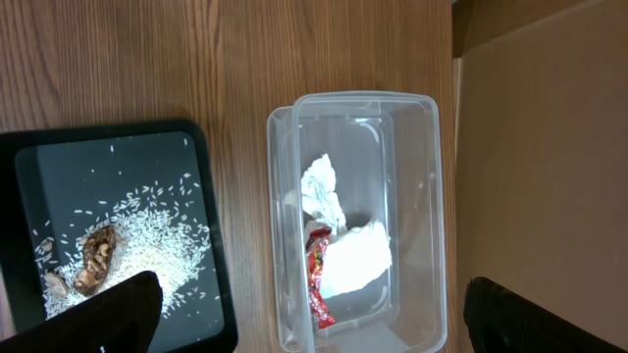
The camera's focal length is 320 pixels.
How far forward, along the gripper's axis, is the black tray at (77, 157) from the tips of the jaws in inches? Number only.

9.0

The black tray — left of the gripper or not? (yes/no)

yes

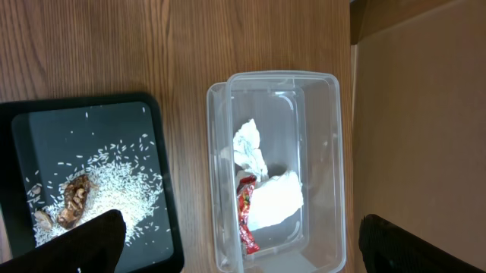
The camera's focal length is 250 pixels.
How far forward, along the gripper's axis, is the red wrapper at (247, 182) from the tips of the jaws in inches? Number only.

9.5

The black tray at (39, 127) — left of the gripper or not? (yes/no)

yes

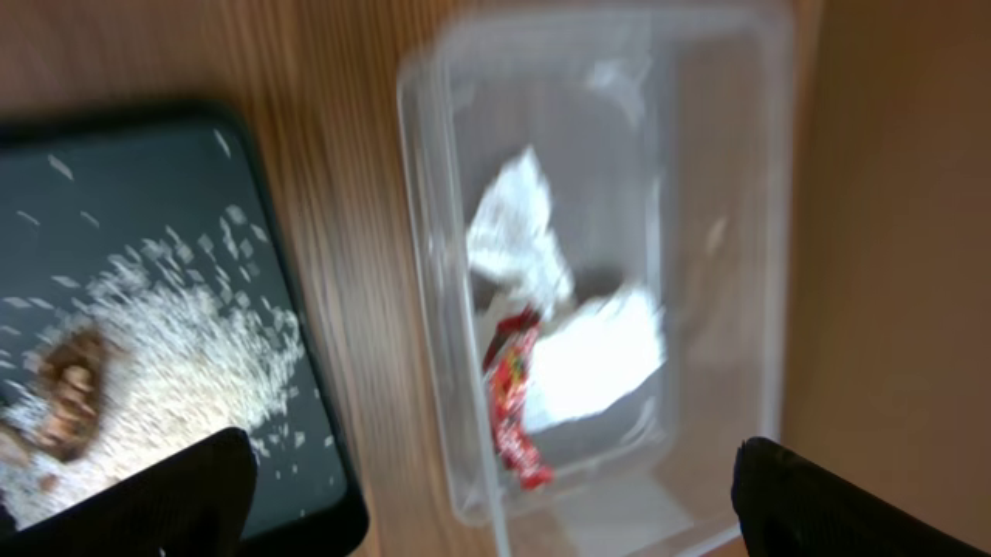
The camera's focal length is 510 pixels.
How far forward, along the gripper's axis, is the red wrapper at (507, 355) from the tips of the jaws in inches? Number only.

6.9

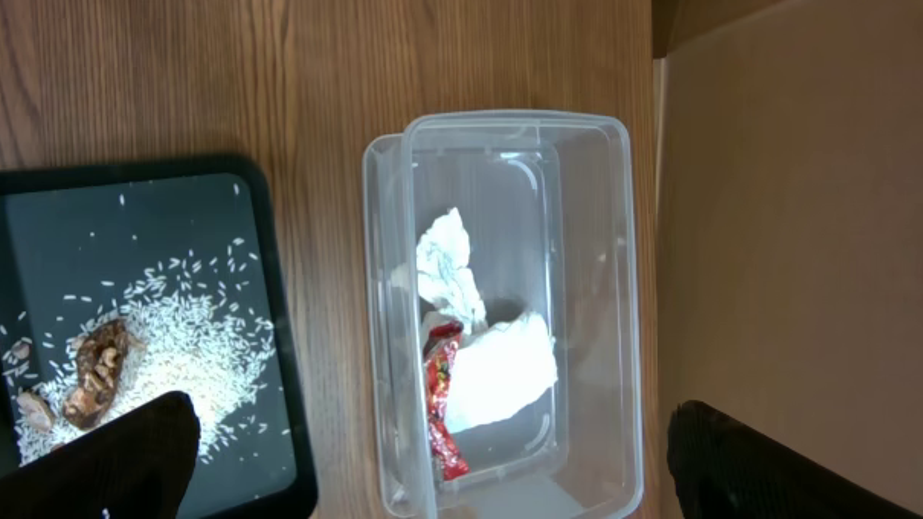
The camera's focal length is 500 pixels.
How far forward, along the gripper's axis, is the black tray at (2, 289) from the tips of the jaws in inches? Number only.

7.7

